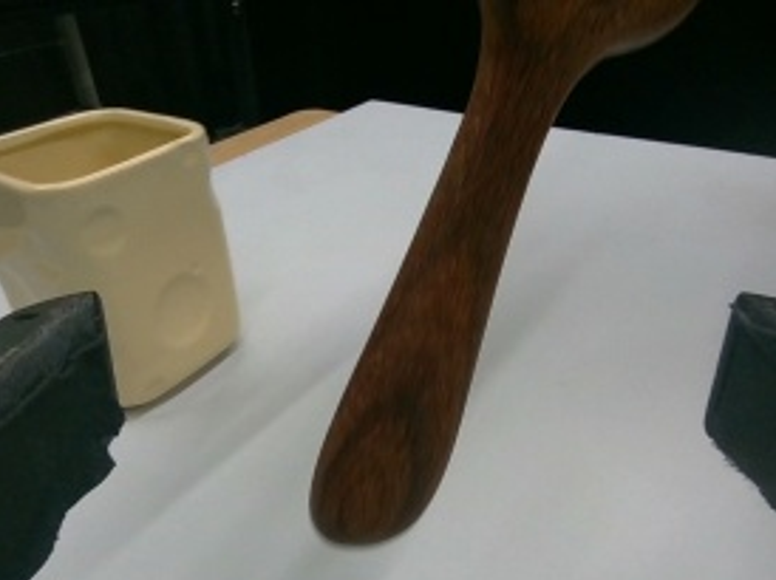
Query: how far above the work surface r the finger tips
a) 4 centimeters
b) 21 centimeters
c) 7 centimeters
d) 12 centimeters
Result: d) 12 centimeters
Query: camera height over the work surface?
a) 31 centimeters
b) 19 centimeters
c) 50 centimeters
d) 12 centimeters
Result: b) 19 centimeters
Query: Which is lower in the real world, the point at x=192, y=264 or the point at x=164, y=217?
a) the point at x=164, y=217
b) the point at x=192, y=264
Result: b) the point at x=192, y=264
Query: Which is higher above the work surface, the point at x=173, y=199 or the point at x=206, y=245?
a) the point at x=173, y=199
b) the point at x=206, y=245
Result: a) the point at x=173, y=199
